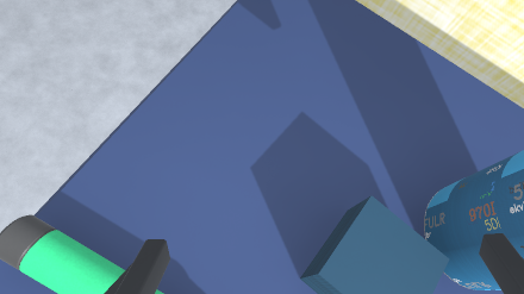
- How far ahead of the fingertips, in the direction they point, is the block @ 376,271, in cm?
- 1.9 centimetres
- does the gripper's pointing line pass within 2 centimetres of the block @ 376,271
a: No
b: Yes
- a: No
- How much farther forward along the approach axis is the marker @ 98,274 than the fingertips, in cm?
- 0.8 centimetres
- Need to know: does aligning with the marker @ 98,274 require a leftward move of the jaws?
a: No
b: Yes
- b: Yes
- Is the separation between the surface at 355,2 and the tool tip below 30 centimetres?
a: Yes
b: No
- a: Yes
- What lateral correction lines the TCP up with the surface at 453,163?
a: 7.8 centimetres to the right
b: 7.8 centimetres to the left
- a: 7.8 centimetres to the right
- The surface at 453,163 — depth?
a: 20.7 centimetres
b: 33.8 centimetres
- a: 20.7 centimetres
